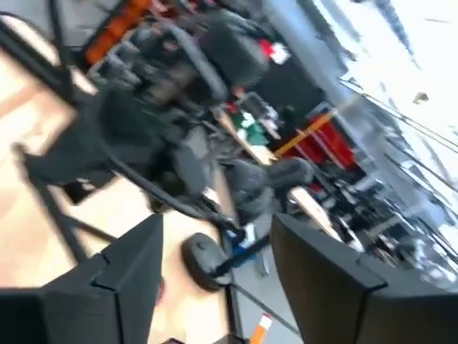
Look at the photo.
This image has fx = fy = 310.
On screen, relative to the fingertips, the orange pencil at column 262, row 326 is lower.
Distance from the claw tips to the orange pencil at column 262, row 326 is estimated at 38.9 cm.
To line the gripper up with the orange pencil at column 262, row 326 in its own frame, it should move 9.6 cm to the right and 29.6 cm down.
